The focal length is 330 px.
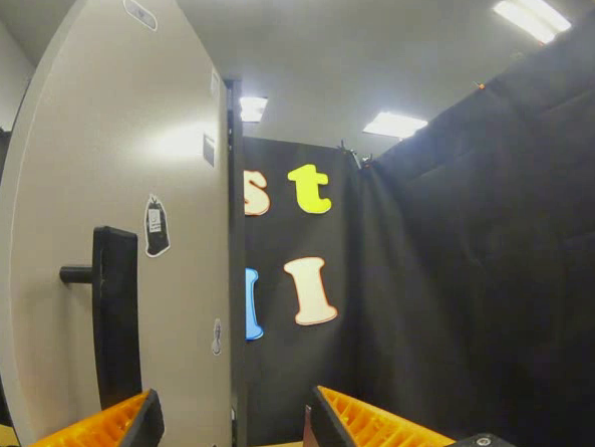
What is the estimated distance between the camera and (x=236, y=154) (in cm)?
47.6

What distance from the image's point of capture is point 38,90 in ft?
0.32

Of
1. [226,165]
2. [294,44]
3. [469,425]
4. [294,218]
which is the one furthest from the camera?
[294,44]

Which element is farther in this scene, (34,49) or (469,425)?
(34,49)

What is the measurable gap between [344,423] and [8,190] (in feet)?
0.56

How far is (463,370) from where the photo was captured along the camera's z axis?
810mm

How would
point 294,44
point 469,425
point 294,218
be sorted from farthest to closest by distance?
point 294,44 → point 294,218 → point 469,425

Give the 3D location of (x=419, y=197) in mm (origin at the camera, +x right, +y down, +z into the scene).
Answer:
(485, -121, 1195)

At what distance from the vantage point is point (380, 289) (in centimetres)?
122.2

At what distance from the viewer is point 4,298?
0.08 metres

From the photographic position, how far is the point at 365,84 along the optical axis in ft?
9.11

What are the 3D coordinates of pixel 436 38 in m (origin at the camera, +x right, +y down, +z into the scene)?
(1.247, -1.712, 2.055)

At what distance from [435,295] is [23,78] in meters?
3.09

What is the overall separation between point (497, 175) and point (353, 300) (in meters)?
0.77

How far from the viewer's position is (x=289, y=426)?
3.088 ft

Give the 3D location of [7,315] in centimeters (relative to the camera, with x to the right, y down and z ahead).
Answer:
(-10.1, 3.6, 7.4)

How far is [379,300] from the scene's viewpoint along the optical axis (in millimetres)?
1200

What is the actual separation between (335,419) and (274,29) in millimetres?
2633

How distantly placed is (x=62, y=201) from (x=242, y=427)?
45.0 cm

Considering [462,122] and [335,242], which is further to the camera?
[335,242]

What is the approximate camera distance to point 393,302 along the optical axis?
1182 millimetres

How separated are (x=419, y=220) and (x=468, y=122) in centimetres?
45.9

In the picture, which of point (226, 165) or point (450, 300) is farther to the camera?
point (450, 300)
